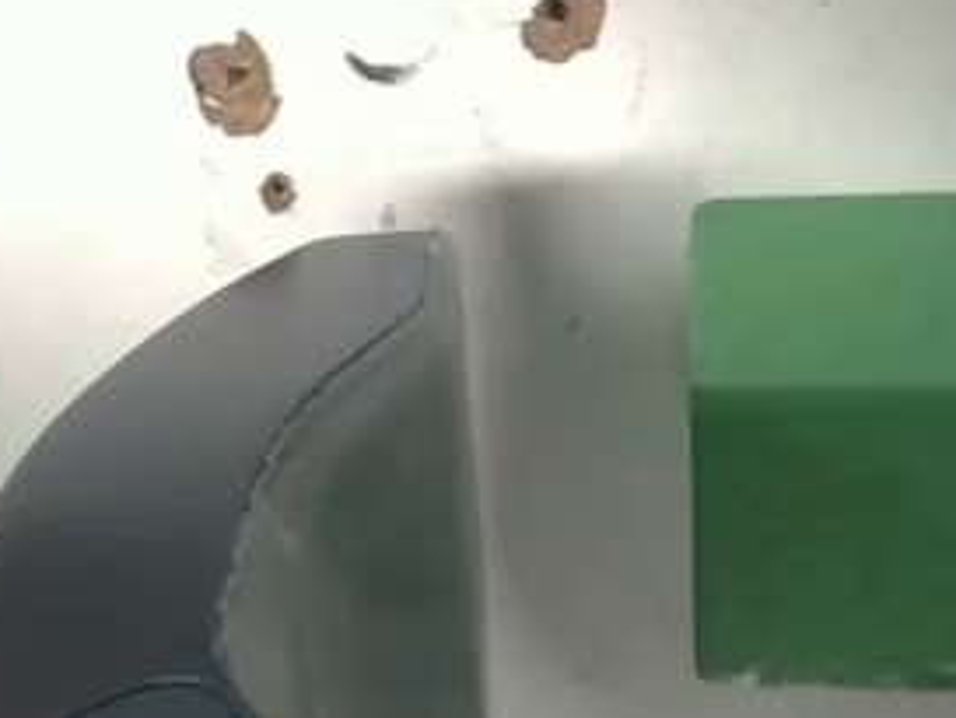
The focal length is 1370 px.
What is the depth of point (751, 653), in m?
0.139
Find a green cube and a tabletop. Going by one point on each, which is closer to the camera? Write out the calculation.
Green cube: at (908, 425), depth ≈ 12.6 cm
Tabletop: at (239, 82), depth ≈ 16.2 cm
Comparison: 12.6 < 16.2
Closer: green cube
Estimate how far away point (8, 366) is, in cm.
19.2
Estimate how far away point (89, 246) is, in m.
0.179
